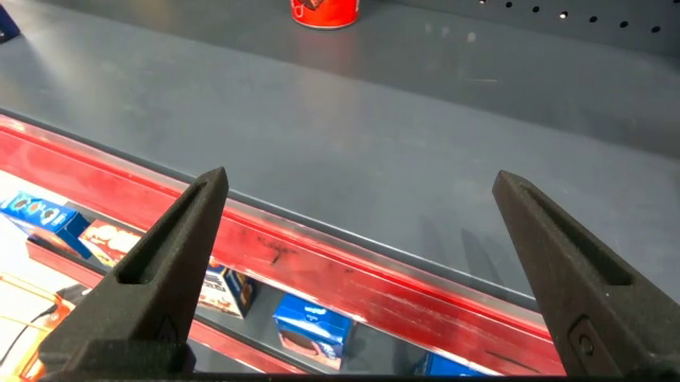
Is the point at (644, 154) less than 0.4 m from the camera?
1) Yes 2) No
1)
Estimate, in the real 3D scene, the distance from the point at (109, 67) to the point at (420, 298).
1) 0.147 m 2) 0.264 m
2)
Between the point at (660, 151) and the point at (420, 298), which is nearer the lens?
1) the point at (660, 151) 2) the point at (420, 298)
2)
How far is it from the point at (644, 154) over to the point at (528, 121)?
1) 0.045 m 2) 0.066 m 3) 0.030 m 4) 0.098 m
2)
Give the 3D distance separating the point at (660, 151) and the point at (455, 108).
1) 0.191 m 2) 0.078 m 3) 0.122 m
3)
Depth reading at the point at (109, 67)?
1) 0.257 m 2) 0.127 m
1)
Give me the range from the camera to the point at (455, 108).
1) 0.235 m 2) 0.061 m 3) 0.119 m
1)
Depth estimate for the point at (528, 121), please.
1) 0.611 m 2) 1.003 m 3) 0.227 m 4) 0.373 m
3)
